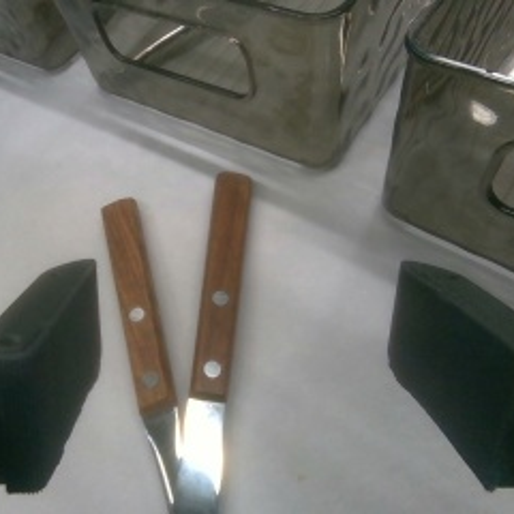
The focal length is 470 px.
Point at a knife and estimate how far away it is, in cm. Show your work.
Location: (198, 480)
Endpoints: (198, 342), (232, 346)
Size in the image = sqrt((232 - 198)^2 + (346 - 342)^2) = 34 px
Actual size ≈ 1.2 cm
Distance = focal length * actual size / size in the image = 470 * 1.2 / 34 = 16.6 cm
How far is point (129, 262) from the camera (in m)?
0.193
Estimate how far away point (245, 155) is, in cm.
22.2
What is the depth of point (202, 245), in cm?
20.3
